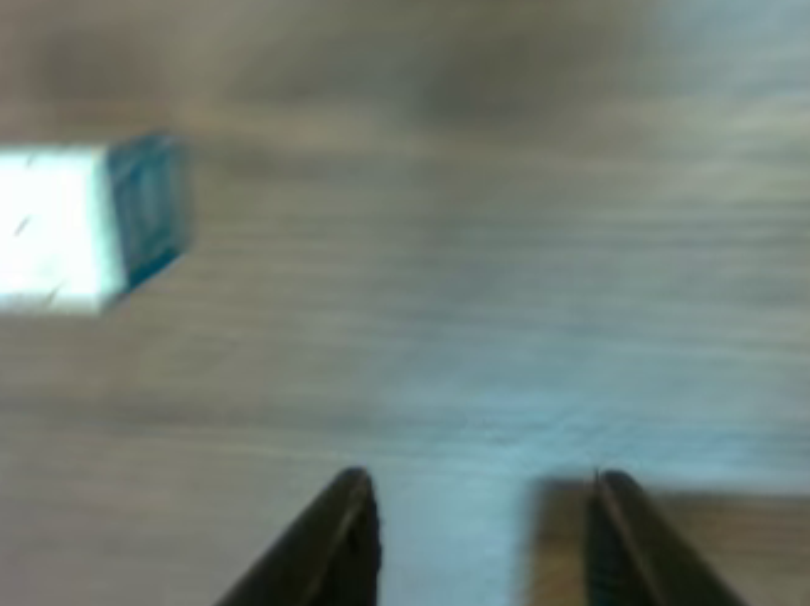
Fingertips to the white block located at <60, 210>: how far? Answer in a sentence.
Measured at the fingertips, my distance to the white block located at <60, 210> is 105 millimetres.
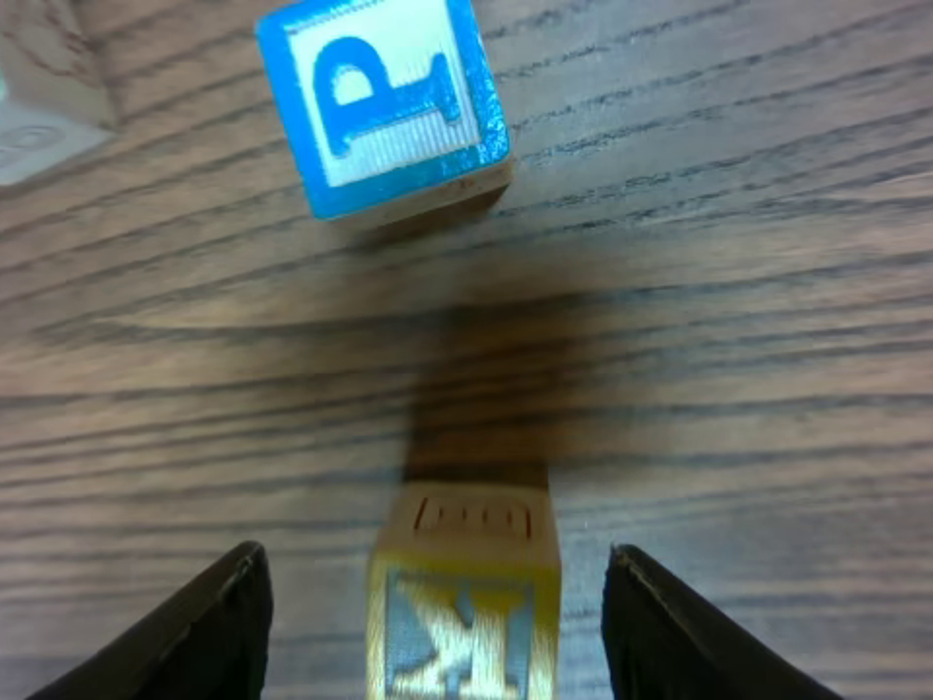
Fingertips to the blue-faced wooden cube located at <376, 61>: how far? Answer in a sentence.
Measured at the fingertips, my distance to the blue-faced wooden cube located at <376, 61> is 75 millimetres.
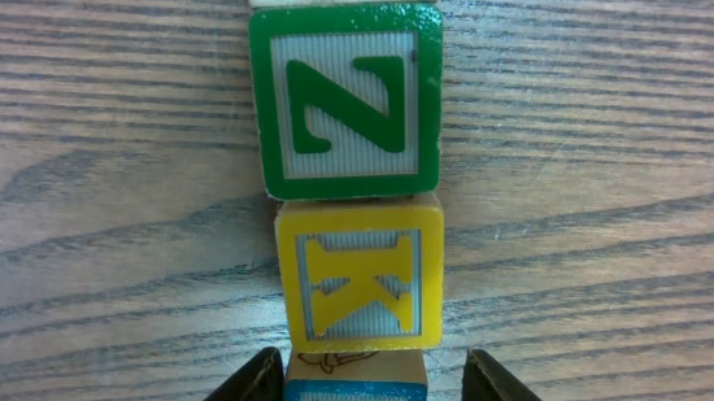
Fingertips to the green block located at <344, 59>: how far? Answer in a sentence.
Measured at the fingertips, my distance to the green block located at <344, 59> is 66 millimetres.
